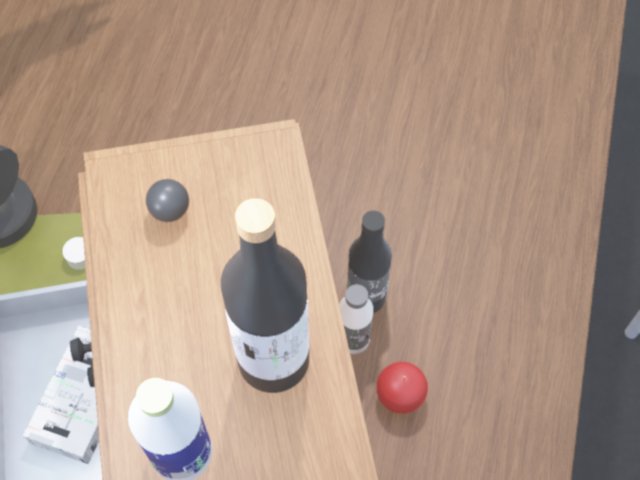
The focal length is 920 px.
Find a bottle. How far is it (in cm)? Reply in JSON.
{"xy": [266, 303], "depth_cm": 78.1}
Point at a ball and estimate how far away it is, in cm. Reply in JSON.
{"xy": [167, 200], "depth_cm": 101.5}
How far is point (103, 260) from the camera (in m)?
1.031
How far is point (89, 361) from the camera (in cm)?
129.4
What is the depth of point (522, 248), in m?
1.437
